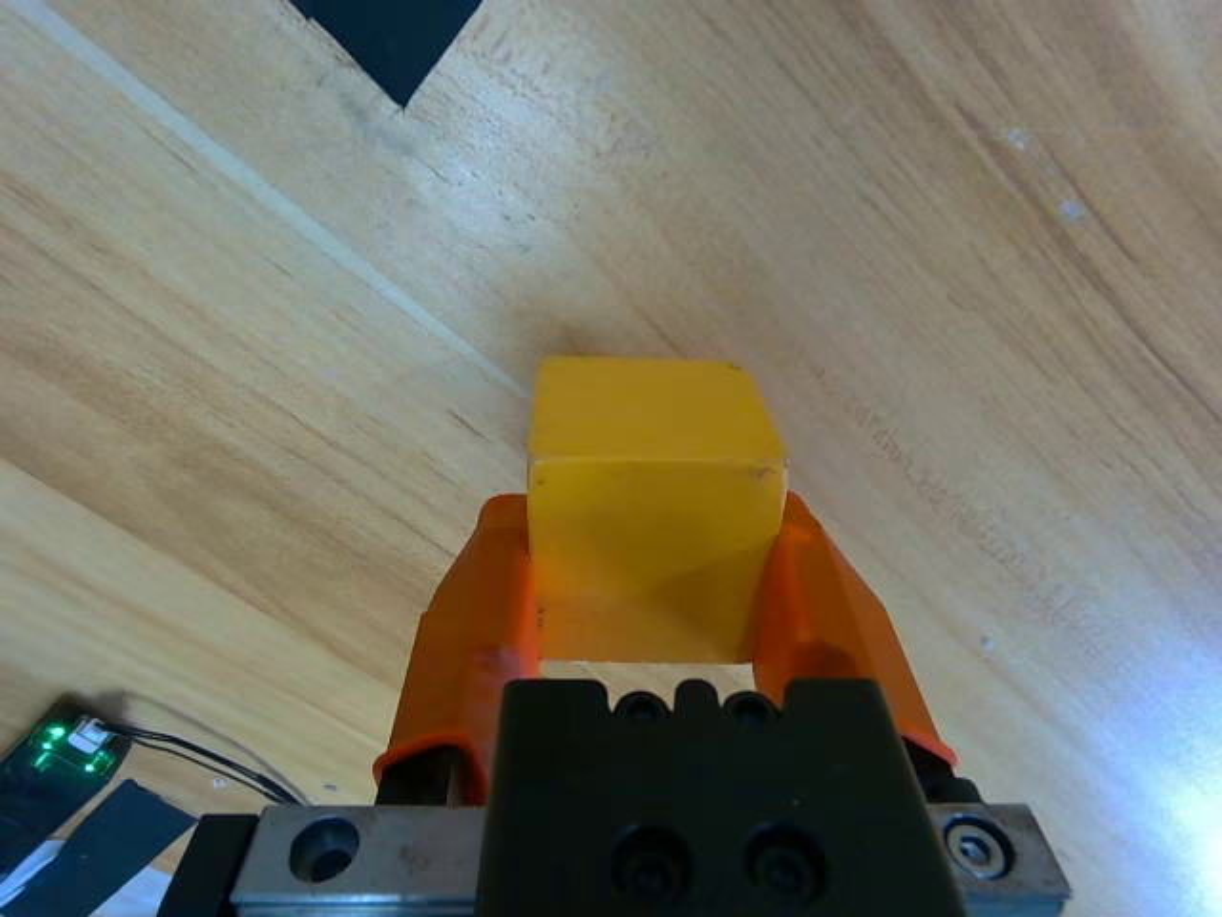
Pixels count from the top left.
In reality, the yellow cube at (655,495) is 4.0 cm wide.
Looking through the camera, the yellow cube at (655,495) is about 11.7 cm away.
